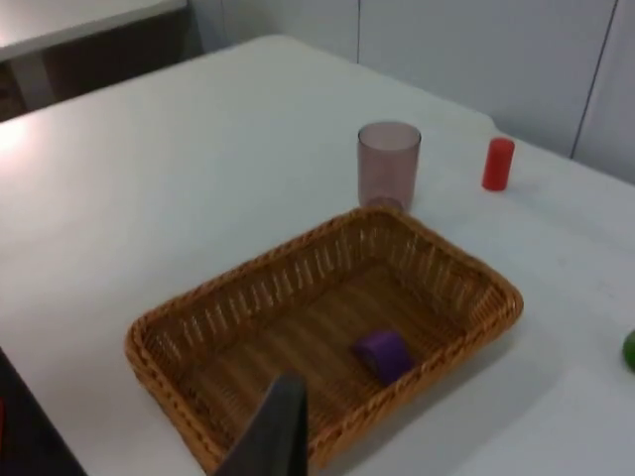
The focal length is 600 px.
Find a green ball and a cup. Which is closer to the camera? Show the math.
Green ball: pixel (629, 344), depth ~ 51.5 cm
Cup: pixel (389, 144), depth ~ 68.5 cm
Depths: 51.5 < 68.5
Closer: green ball
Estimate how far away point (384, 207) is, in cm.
60.6
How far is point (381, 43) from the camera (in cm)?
100.1
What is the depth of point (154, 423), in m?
0.492
